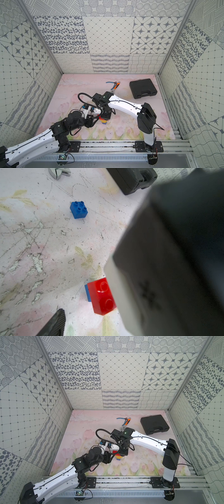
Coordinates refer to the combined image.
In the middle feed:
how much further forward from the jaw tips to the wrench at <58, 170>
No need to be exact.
around 27 centimeters
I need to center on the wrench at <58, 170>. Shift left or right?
left
